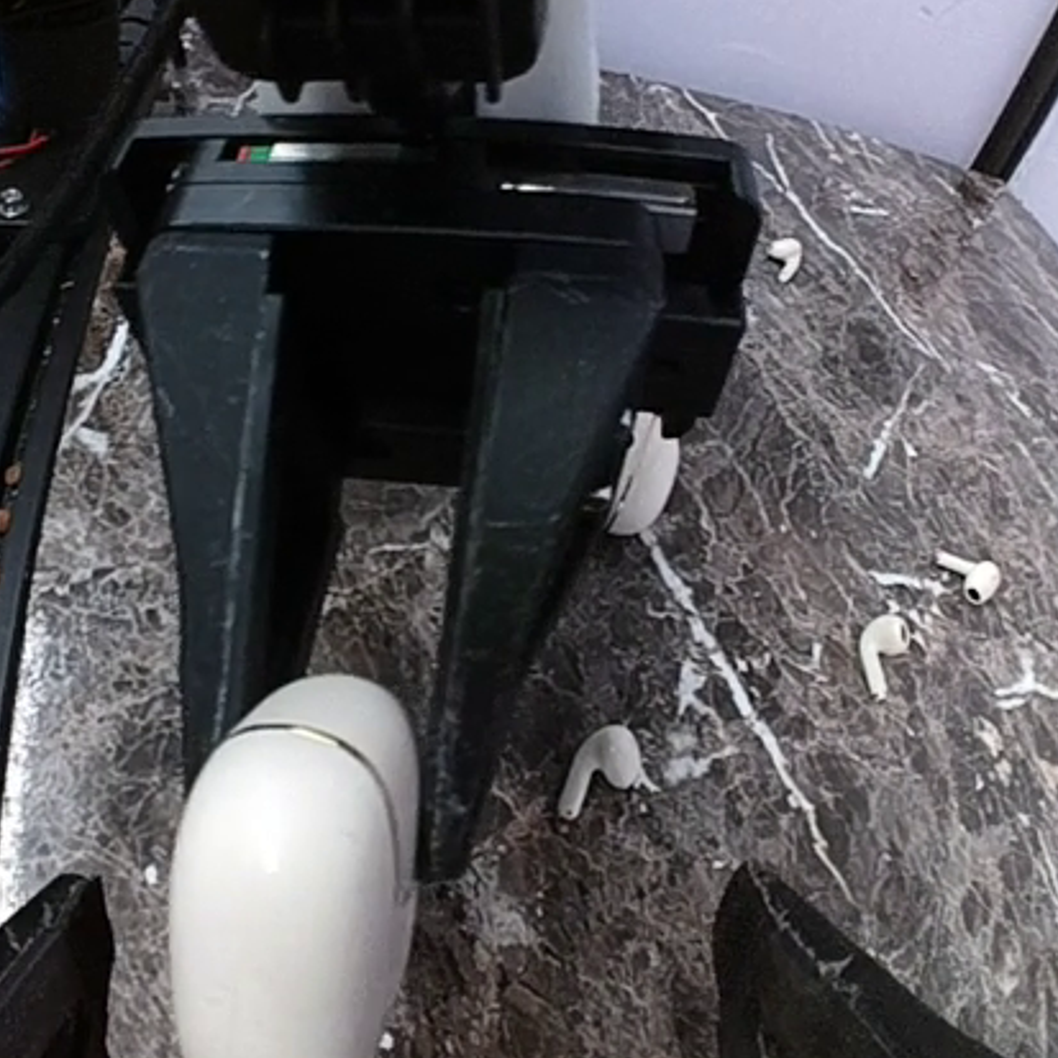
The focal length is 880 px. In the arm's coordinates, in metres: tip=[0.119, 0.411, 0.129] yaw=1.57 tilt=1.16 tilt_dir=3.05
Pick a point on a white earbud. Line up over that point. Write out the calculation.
White earbud: at (887, 636)
Where the gripper would land: (414, 929)
Error right in the image ≈ 0.199 m
Error up in the image ≈ 0.120 m
Image right, in the arm's axes = (cos(yaw), sin(yaw)) = (cos(1.57), sin(1.57)) = (0.001, 1.000)
Image up, in the arm's axes = (-sin(yaw), cos(yaw)) = (-1.000, 0.001)
Move = error right × image right + error up × image up = 0.199 × (0.001, 1.000) + 0.120 × (-1.000, 0.001) = (-0.120, 0.199) m
Goal = tip + move = (0.119, 0.411) + (-0.120, 0.199) = (-0.001, 0.610) m
Distance to move = √((-0.120)² + 0.199²) = 0.232 m
Lined up already (within 0.02 m)? 0.232 ≥ 0.02, so no
